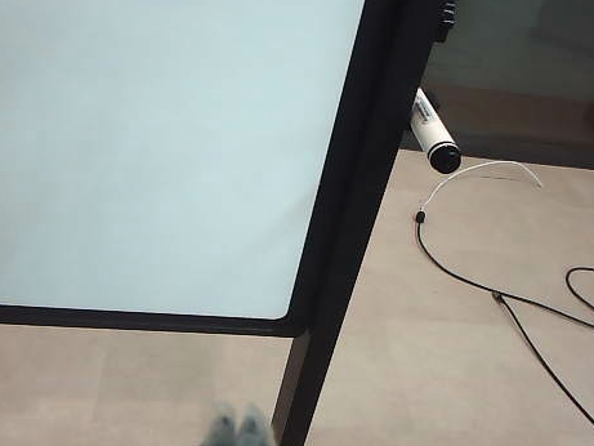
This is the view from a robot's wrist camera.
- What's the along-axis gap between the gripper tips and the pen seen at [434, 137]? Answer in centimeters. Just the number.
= 21.1
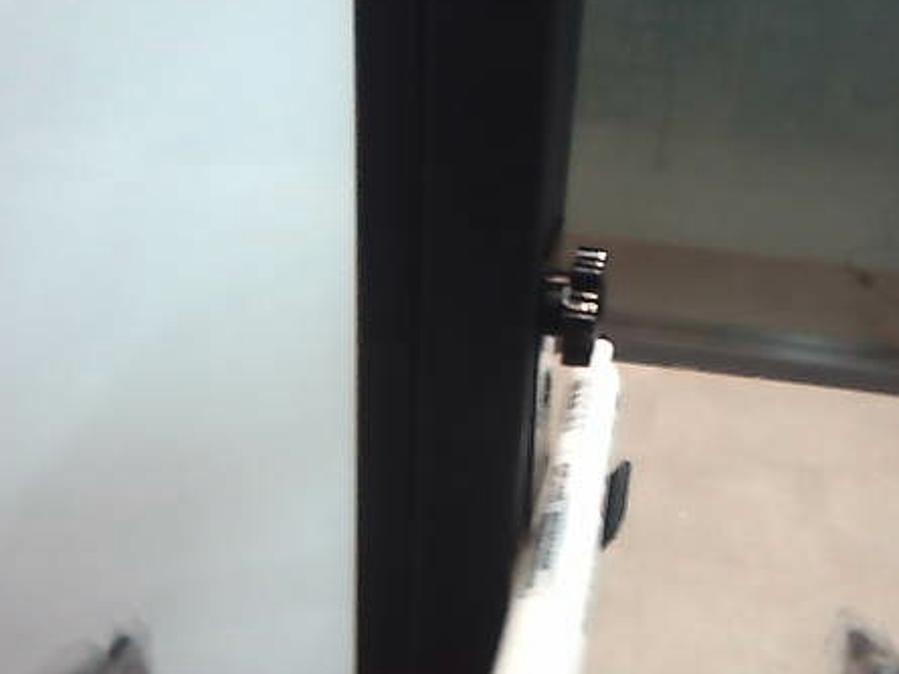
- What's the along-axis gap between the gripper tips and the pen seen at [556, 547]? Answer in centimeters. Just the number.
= 6.4
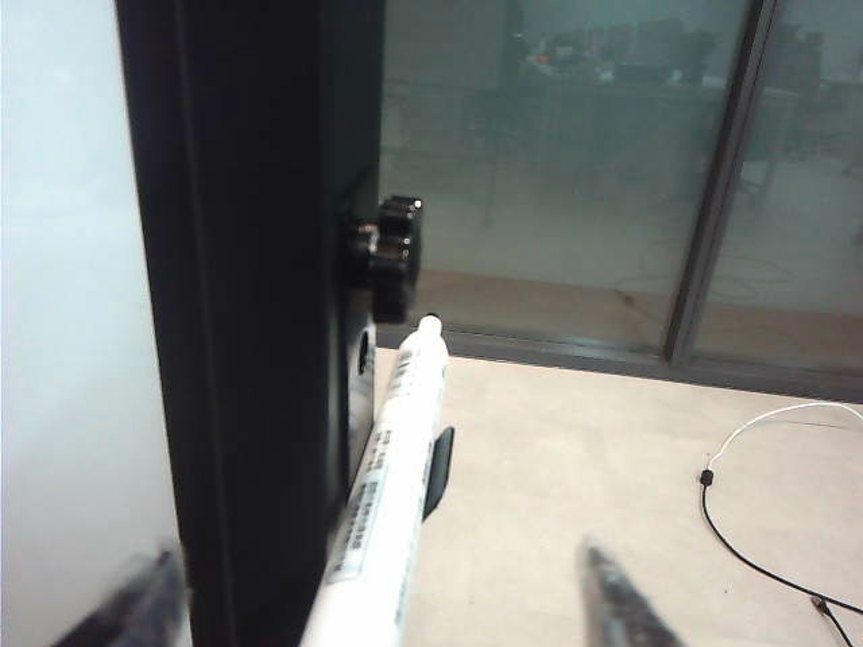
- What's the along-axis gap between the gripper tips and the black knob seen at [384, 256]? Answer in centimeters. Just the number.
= 2.5
